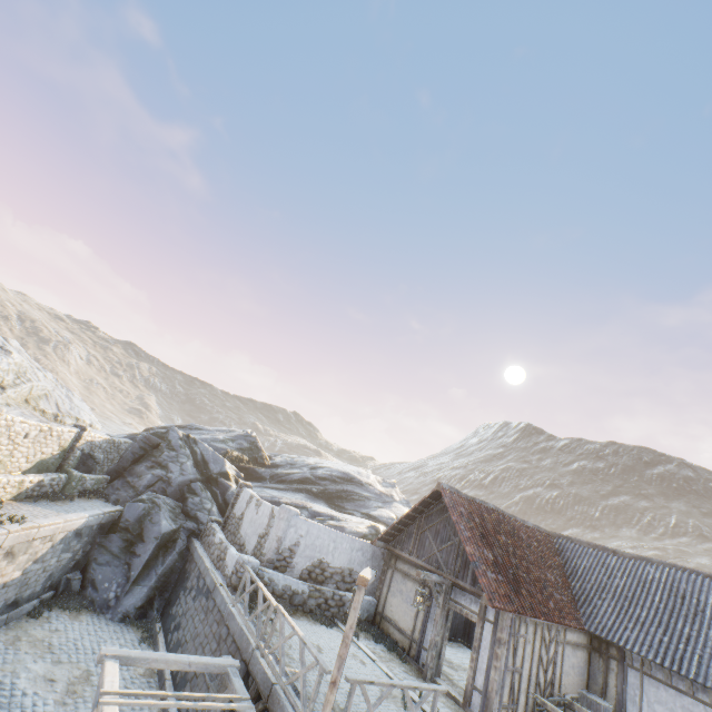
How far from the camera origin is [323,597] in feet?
45.7

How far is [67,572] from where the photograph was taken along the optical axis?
15328 mm

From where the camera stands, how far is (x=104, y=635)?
13.7 metres

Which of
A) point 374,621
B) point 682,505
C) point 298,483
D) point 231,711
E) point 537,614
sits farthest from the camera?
point 682,505

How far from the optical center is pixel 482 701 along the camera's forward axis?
1016 cm

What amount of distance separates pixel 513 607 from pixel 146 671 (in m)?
12.8

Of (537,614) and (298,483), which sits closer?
(537,614)

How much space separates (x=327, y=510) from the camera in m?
24.6

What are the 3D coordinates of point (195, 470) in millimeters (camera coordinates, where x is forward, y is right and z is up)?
(21562, -9737, -6907)

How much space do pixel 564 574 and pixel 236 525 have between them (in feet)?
48.9

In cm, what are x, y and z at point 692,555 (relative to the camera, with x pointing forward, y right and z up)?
(6366, 6018, -3571)

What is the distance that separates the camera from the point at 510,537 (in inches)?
557

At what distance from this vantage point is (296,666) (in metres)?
9.45

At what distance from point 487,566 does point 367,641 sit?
543 cm

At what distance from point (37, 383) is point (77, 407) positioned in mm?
3746

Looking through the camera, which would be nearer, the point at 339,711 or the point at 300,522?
the point at 339,711

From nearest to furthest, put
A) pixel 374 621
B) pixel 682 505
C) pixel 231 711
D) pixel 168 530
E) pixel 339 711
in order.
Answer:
pixel 339 711 < pixel 231 711 < pixel 374 621 < pixel 168 530 < pixel 682 505

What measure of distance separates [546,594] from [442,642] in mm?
4104

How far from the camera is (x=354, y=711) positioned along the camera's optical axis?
841 centimetres

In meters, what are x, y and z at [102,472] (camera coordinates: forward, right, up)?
(21.77, -15.47, -7.11)

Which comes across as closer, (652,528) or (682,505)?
(652,528)

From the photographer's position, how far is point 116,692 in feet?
22.0

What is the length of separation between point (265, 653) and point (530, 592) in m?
8.73
